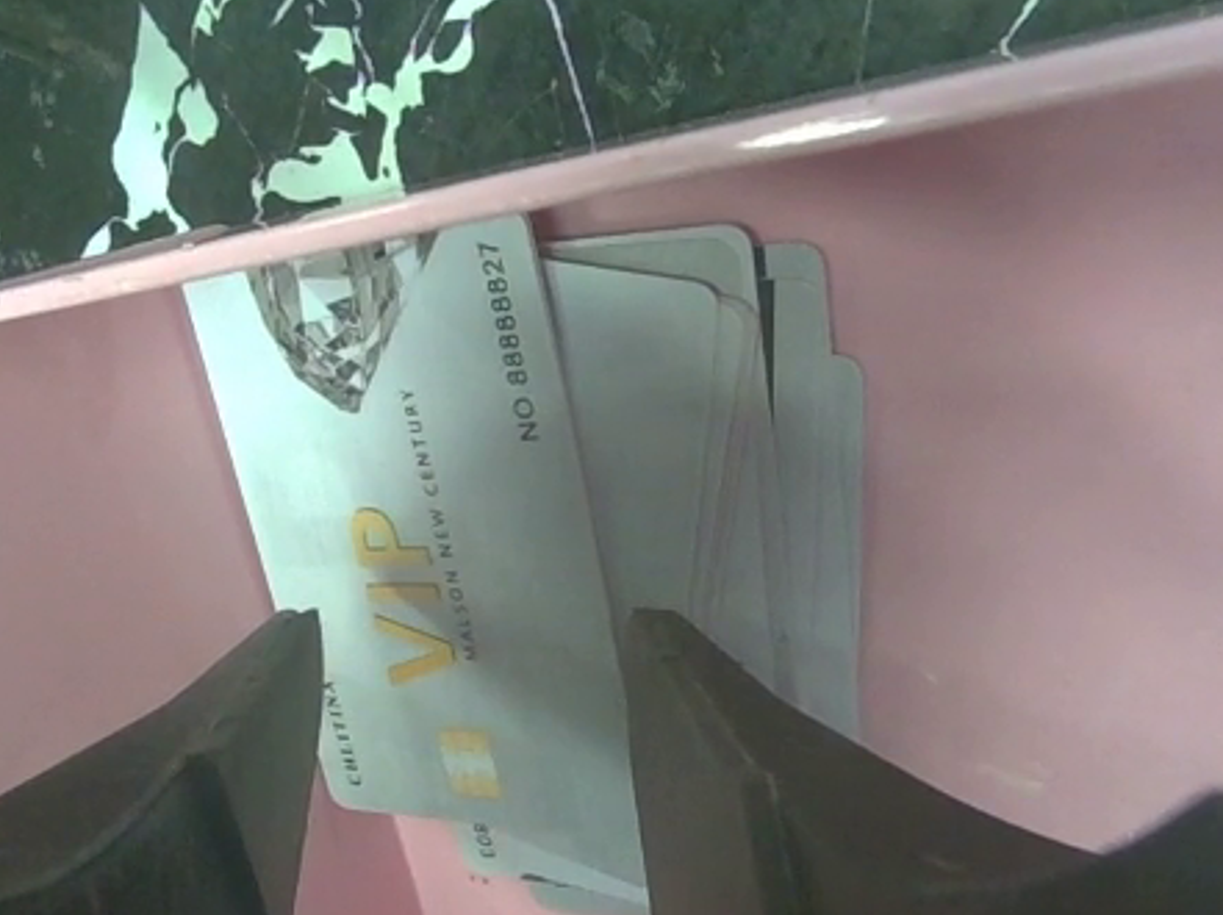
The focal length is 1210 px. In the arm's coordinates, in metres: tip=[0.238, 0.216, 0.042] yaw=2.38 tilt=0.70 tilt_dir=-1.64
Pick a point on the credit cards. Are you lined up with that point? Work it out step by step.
Credit cards: pixel (420, 467)
Going straight down, the gripper lands at: (518, 543)
Gap right in the picture ≈ -0.016 m
Gap up in the picture ≈ 0.010 m
Picture right, in the arm's axes = (cos(yaw), sin(yaw)) = (cos(2.38), sin(2.38)) = (-0.724, 0.690)
Picture up, in the arm's axes = (-sin(yaw), cos(yaw)) = (-0.690, -0.724)
Move = gap right * picture right + gap up * picture up = -0.016 * (-0.724, 0.690) + 0.010 * (-0.690, -0.724) = (0.005, -0.018) m
Goal = tip + move = (0.238, 0.216) + (0.005, -0.018) = (0.243, 0.198) m
Distance to move = sqrt(0.005^2 + (-0.018)^2) = 0.019 m
Lined up (within 0.02 m)? 0.019 < 0.02, so yes
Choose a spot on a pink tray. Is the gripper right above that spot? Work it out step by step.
Pink tray: pixel (4, 550)
Going straight down, the gripper lands at: (518, 543)
Gap right in the picture ≈ -0.057 m
Gap up in the picture ≈ 0.003 m
Picture right, in the arm's axes = (cos(yaw), sin(yaw)) = (cos(2.38), sin(2.38)) = (-0.724, 0.690)
Picture up, in the arm's axes = (-sin(yaw), cos(yaw)) = (-0.690, -0.724)
Move = gap right * picture right + gap up * picture up = -0.057 * (-0.724, 0.690) + 0.003 * (-0.690, -0.724) = (0.039, -0.042) m
Goal = tip + move = (0.238, 0.216) + (0.039, -0.042) = (0.277, 0.174) m
Distance to move = sqrt(0.039^2 + (-0.042)^2) = 0.057 m
Lined up (within 0.02 m)? 0.057 >= 0.02, so no
